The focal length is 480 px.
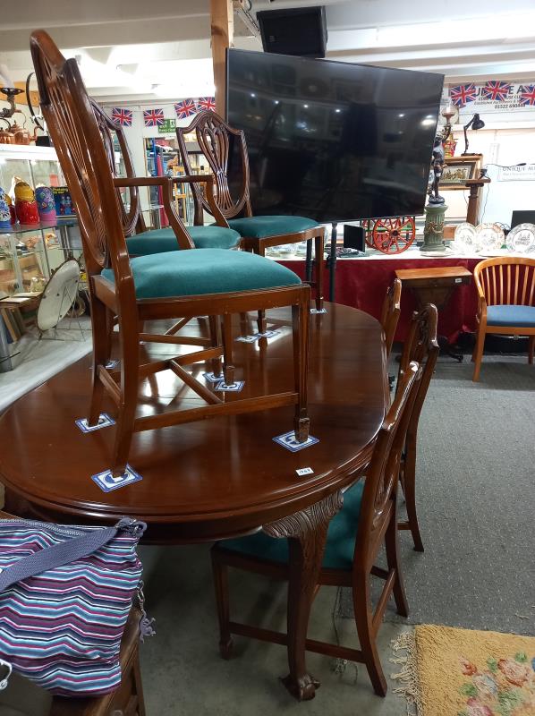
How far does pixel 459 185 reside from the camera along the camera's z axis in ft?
14.7

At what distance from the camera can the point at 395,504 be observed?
1410mm

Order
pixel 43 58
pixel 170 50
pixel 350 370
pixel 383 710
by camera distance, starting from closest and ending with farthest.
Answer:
pixel 43 58 < pixel 383 710 < pixel 350 370 < pixel 170 50

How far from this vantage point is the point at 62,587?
27.8 inches

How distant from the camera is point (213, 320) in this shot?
1776 mm

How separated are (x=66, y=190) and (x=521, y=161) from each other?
26.6 feet

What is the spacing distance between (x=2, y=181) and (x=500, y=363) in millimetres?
3543

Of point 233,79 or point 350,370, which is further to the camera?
point 233,79

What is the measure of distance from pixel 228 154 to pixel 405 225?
201 centimetres

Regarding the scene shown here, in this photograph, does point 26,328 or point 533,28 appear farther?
point 533,28

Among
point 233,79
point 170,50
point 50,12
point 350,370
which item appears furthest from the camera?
point 170,50

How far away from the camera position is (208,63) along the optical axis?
702cm

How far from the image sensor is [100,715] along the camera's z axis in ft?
2.24

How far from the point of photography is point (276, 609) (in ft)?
5.15

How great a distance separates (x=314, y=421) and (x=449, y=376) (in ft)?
8.25

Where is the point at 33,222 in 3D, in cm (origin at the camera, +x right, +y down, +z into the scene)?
(-114, -66, 235)

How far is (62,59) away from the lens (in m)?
0.98

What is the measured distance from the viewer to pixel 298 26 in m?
4.37

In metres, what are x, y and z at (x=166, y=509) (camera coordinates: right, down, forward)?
(-0.20, 0.31, 0.98)

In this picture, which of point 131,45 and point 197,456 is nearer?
point 197,456

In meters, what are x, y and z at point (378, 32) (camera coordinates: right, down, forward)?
(1.29, -3.75, 5.55)

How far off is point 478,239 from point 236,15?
266 centimetres

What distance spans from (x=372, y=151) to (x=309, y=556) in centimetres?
294
